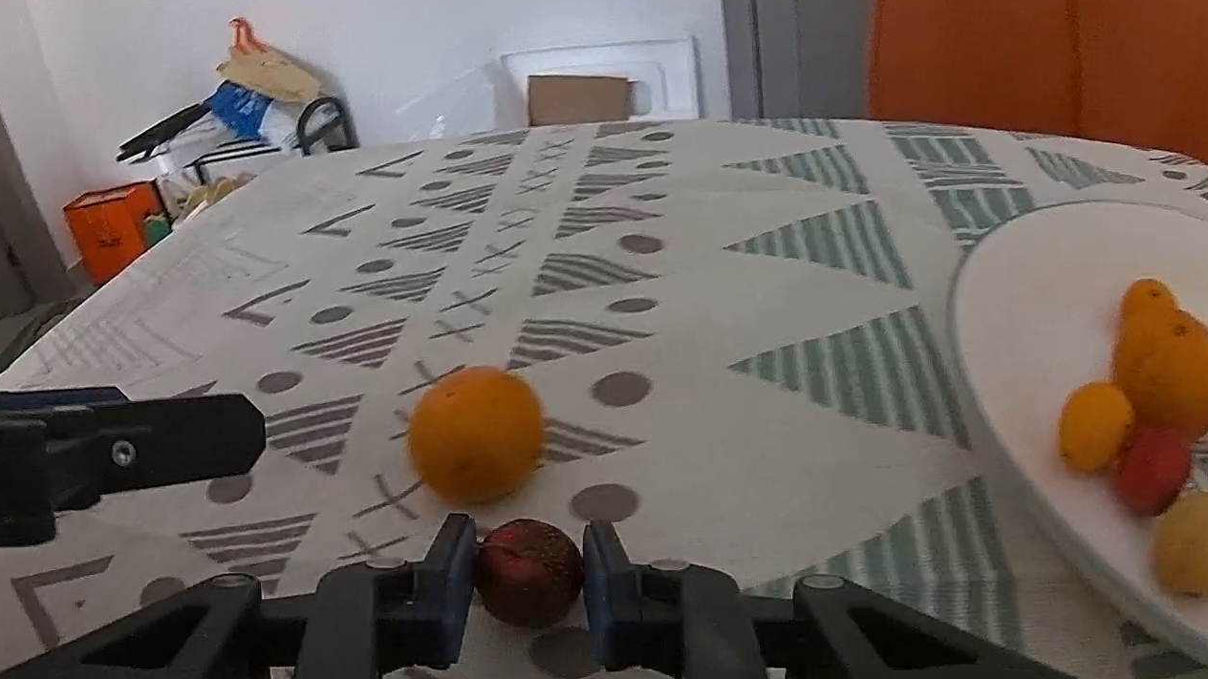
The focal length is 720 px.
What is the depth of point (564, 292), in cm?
27.8
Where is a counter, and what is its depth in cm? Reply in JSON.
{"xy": [706, 267], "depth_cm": 27.4}
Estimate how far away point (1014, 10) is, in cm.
48.6
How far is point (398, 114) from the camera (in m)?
1.77
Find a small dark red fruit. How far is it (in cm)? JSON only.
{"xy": [529, 570], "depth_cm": 12.3}
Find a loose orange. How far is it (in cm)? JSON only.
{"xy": [477, 434], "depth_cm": 18.6}
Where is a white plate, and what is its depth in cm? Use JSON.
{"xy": [1037, 369], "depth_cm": 17.3}
